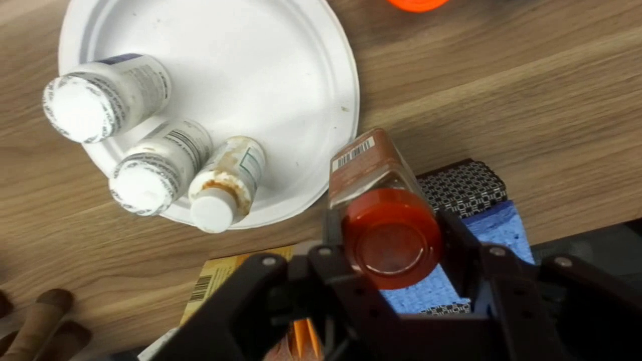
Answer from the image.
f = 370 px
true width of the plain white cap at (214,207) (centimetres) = 2.8
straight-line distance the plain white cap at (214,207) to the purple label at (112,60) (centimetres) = 11.7
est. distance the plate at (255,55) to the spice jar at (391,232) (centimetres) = 18.7
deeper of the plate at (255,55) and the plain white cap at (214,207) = plate
